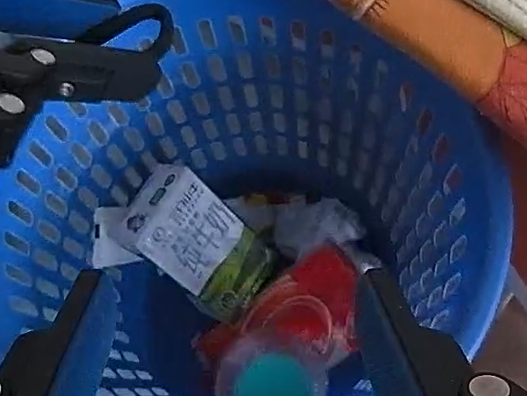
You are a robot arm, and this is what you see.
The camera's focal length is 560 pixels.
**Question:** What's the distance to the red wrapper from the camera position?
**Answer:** 37.5cm.

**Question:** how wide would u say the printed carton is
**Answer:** 6.1cm.

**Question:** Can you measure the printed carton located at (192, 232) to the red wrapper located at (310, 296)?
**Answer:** 9.4cm.

